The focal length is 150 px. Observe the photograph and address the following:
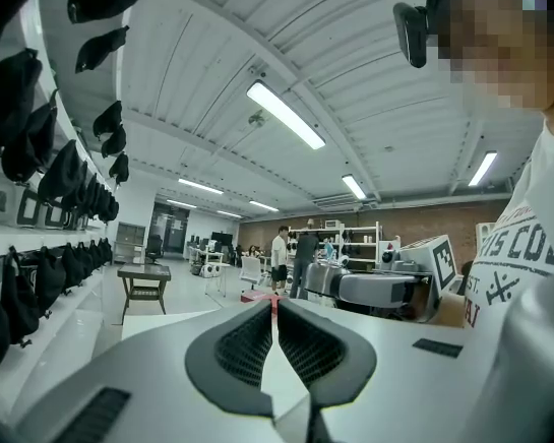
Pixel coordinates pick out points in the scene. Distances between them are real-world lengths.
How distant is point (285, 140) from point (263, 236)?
381.5 centimetres

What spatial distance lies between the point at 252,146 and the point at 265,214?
3409 mm

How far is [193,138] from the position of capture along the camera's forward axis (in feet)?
7.507

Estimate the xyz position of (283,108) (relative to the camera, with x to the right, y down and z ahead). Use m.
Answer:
(0.071, -1.188, 1.401)

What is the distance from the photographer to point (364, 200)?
13.227ft

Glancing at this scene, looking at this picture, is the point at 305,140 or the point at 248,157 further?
the point at 248,157

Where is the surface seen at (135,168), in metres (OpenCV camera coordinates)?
(-3.688, -1.430, 3.035)

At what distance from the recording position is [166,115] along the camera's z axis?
179.5cm

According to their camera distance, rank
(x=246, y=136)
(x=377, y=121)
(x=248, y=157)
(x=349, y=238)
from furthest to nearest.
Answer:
1. (x=349, y=238)
2. (x=248, y=157)
3. (x=246, y=136)
4. (x=377, y=121)

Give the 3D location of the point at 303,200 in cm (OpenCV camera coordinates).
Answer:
(89.6, -70.9, 514.1)

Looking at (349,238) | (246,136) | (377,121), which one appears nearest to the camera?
(377,121)

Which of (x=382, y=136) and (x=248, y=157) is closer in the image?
(x=382, y=136)

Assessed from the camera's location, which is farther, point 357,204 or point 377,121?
point 357,204

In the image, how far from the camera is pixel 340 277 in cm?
13.9

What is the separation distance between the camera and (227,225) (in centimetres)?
574.5

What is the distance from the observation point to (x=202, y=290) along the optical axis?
306.1cm

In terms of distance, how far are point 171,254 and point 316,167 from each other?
5.178 meters

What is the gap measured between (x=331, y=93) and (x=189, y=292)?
13.457 feet

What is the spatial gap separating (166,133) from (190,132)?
429 mm

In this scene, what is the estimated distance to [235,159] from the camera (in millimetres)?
2923

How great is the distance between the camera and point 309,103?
1456 mm

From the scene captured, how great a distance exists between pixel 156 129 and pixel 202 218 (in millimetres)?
3624

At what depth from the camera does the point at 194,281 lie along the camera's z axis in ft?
11.590
